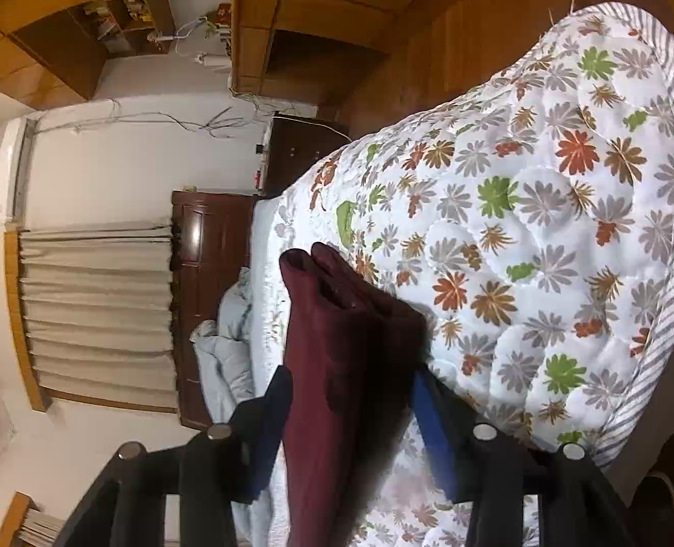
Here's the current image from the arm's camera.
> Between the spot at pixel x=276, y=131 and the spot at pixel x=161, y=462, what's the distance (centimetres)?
approx. 200.3 centimetres
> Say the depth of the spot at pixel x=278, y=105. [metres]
approx. 2.115 metres
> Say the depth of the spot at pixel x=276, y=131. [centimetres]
approx. 179.7 centimetres
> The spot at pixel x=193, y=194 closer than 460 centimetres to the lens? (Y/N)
Y
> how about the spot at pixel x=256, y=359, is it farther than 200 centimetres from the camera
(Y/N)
N
